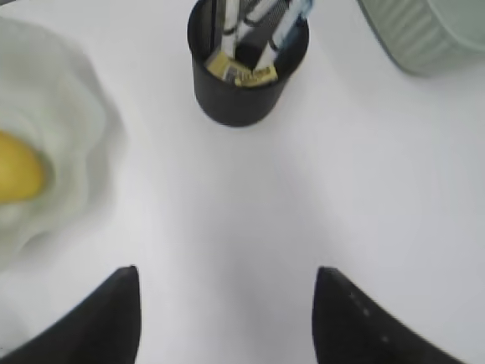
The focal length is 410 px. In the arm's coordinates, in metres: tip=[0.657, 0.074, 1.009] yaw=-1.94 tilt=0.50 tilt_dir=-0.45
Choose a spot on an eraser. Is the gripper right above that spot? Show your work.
Eraser: at (242, 75)
Spot straight below the gripper: (209, 262)
Gap right in the picture ≈ 0.020 m
Gap up in the picture ≈ 0.132 m
Picture right, in the arm's axes = (cos(yaw), sin(yaw)) = (cos(-1.94), sin(-1.94)) = (-0.361, -0.933)
Picture up, in the arm's axes = (-sin(yaw), cos(yaw)) = (0.933, -0.361)
Move = gap right * picture right + gap up * picture up = 0.020 * (-0.361, -0.933) + 0.132 * (0.933, -0.361) = (0.116, -0.066) m
Goal = tip + move = (0.657, 0.074) + (0.116, -0.066) = (0.773, 0.008) m
Distance to move = sqrt(0.116^2 + (-0.066)^2) = 0.133 m
Lined up (within 0.02 m)? 0.133 >= 0.02, so no
